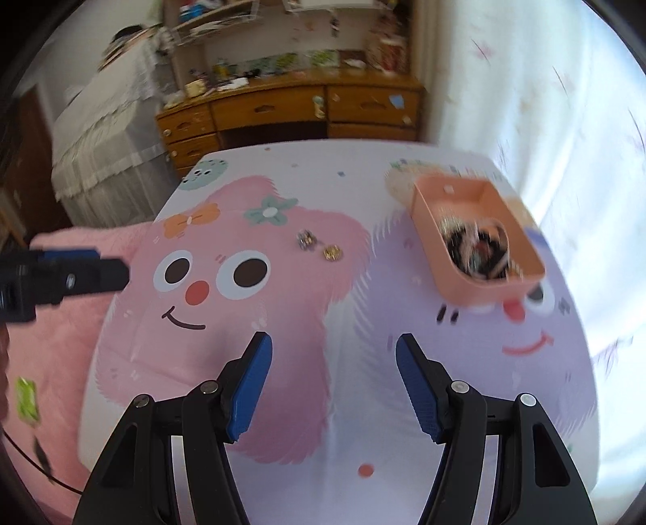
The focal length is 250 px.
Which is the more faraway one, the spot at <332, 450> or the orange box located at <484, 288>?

The orange box located at <484, 288>.

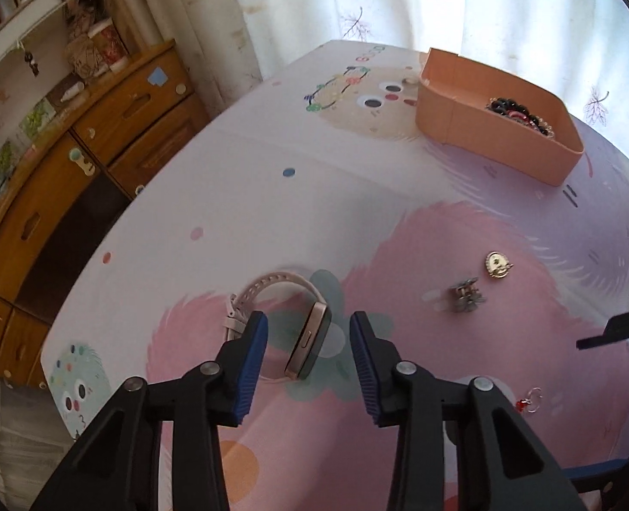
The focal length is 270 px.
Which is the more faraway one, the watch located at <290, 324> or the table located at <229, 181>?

The table.

